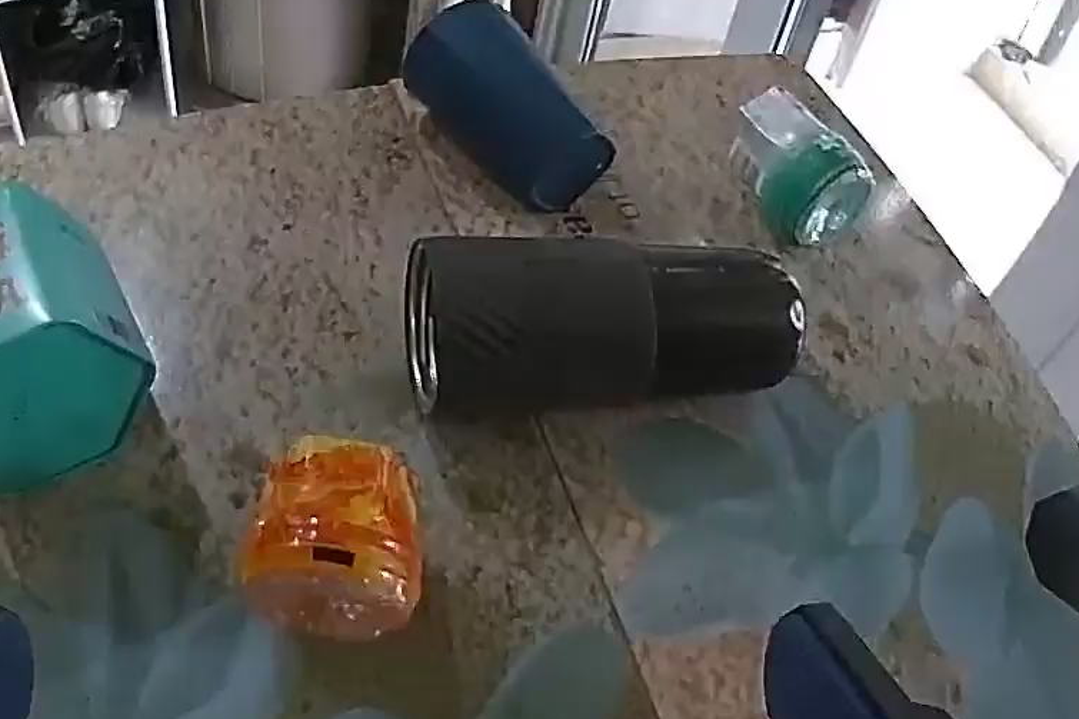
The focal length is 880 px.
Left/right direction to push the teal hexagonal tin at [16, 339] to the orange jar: right.
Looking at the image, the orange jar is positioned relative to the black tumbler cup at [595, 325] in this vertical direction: down.
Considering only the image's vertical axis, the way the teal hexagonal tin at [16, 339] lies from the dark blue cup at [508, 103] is down.
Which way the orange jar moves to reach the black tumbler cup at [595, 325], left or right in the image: right.
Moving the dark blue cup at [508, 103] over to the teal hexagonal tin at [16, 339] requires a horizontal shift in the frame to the left.
